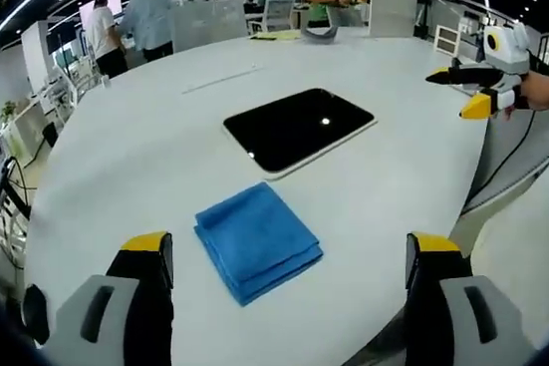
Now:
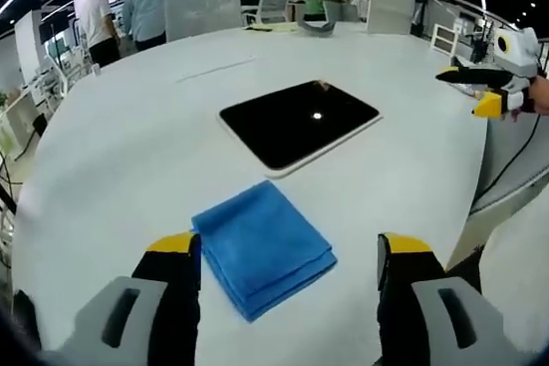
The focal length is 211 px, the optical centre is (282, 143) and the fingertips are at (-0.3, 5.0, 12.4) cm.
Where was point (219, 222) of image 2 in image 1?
[218, 219]
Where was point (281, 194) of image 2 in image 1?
[275, 195]
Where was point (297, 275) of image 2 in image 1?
[285, 266]
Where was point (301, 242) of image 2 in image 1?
[290, 237]
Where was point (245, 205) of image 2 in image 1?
[242, 204]
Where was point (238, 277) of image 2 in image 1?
[234, 266]
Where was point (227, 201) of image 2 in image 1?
[226, 201]
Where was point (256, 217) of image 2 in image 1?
[251, 215]
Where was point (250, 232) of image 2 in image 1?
[246, 228]
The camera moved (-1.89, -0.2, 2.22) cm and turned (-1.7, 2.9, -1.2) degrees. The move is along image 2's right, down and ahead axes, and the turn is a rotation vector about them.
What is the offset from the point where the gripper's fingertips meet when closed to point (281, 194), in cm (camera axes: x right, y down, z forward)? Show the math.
In image 1: (275, 195)
Lens distortion: small
Without the rotation = (275, 195) rotated by (1.7, -2.9, 1.2) degrees = (263, 188)
Shift in x = 263 - 281 = -18 px
Pixels from centre = 263 - 282 = -19 px
Depth = (focal length * move right - pixels from centre * move ahead) / shift = (211 * (-1.89) - (-19) * 2.22) / (-18) = (-398.79 - (-42.18)) / (-18) = -356.61 / (-18) = 19.8 cm
Right of the camera = (x - centre x) * depth / focal length = (281 - 282) * 19.8 / 211 = -0.1 cm
Down from the camera = (y - centre y) * depth / focal length = (194 - 143) * 19.8 / 211 = 4.8 cm
From the fingertips = (right, down, depth) - fingertips = (-0.1, 4.8, 19.8) - (-0.3, 5.0, 12.4) = (0.2, -0.2, 7.4) cm
Would closing now pinch that exact spot? no
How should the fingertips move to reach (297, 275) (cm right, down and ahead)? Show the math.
In image 1: (285, 266)
Lens distortion: too large to triangulate
Depth by eye ≈ 14.5 cm
Right of the camera ≈ 1.2 cm
Down from the camera ≈ 10.6 cm
From the fingertips = (right, down, depth) - fingertips = (1.2, 10.6, 14.5) - (-0.3, 5.0, 12.4) = (1.5, 5.6, 2.1) cm
Would closing now pinch that exact spot? no
